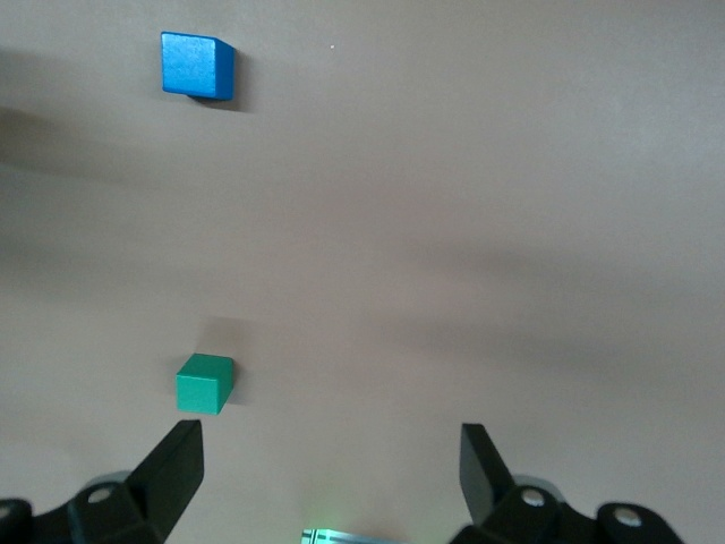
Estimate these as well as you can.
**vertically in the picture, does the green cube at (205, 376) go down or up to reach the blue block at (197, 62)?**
up

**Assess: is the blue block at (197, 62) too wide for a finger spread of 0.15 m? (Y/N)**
N

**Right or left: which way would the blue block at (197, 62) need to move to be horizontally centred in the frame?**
right

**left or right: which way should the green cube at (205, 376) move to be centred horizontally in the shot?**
right

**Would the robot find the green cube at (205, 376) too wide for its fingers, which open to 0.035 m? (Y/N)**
Y

